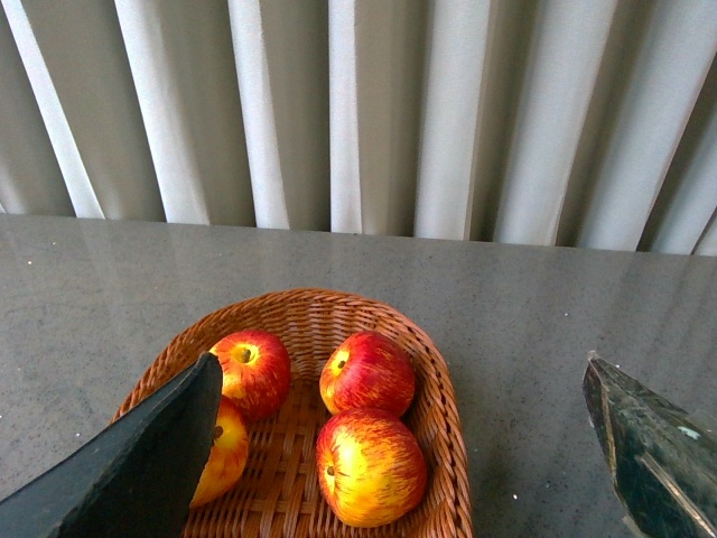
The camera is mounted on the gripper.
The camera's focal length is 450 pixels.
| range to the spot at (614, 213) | 0.652 metres |
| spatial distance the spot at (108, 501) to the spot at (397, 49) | 0.600 metres |
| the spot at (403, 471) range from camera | 0.270 metres |
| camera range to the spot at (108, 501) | 0.062 metres |
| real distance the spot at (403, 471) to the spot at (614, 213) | 0.558 metres |
